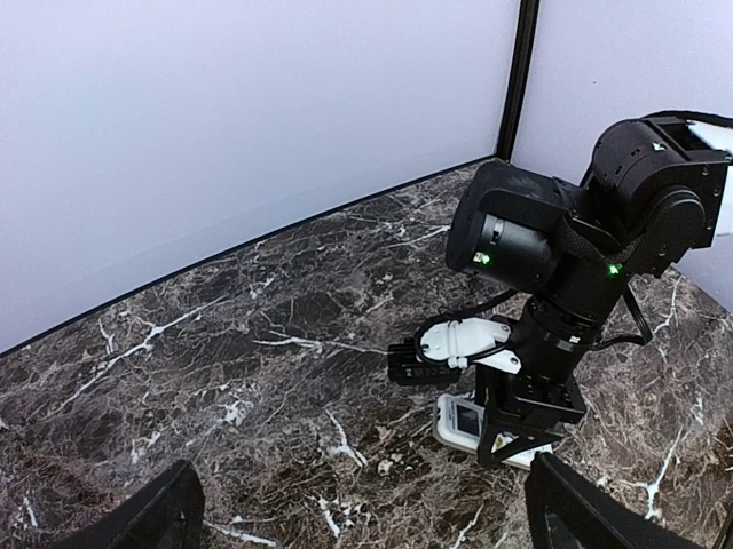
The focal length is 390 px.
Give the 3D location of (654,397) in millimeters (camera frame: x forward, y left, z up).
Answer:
(369, -364, -149)

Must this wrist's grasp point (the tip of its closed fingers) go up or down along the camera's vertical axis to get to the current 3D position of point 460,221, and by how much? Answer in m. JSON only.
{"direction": "up", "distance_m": 0.087}

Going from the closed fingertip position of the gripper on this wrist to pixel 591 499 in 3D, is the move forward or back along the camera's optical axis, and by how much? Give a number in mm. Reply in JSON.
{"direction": "back", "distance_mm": 29}

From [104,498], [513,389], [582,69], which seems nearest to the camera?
[513,389]

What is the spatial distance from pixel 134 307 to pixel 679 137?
596 mm

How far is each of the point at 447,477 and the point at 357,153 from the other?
0.505 m

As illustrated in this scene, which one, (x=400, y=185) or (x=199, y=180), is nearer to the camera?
(x=199, y=180)

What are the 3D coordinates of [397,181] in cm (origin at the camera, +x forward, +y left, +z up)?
(72.9, -7.8, 17.9)

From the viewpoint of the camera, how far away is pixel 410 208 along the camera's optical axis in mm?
646

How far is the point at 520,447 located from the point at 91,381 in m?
0.462

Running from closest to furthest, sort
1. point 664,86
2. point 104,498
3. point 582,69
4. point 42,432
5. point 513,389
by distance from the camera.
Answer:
1. point 513,389
2. point 104,498
3. point 42,432
4. point 664,86
5. point 582,69

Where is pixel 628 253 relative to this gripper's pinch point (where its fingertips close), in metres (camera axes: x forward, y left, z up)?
(0.085, -0.144, 0.066)

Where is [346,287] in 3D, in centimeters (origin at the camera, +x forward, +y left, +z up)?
(50.8, 1.3, -1.5)

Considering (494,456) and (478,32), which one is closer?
(494,456)

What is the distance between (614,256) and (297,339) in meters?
0.345

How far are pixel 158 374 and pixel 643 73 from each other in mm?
902

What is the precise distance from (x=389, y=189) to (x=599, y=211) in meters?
0.509

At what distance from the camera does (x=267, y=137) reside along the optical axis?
525 millimetres

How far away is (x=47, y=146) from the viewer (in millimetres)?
344

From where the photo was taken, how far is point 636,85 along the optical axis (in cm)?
54.4

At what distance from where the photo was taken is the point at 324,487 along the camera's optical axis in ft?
1.048

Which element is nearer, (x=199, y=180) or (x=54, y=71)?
(x=54, y=71)

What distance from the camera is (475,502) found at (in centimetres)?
30.5

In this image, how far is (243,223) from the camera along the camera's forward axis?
0.579m

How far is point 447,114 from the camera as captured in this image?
0.708 metres

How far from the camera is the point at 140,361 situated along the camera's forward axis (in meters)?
0.412

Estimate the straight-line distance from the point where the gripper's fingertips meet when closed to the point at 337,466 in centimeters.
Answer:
27.3
